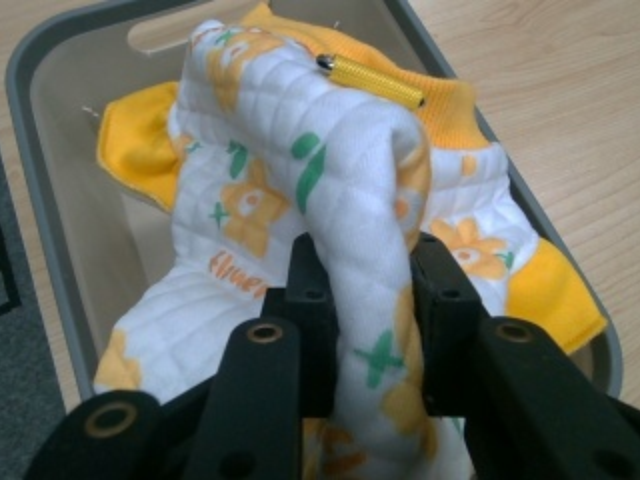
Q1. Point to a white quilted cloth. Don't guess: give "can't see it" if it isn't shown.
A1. (317, 189)

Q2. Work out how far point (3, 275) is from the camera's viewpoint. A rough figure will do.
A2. Around 87 centimeters

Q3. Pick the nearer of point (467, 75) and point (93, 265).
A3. Point (93, 265)

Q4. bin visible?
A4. Yes

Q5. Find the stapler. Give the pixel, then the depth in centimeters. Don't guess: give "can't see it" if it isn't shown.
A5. can't see it

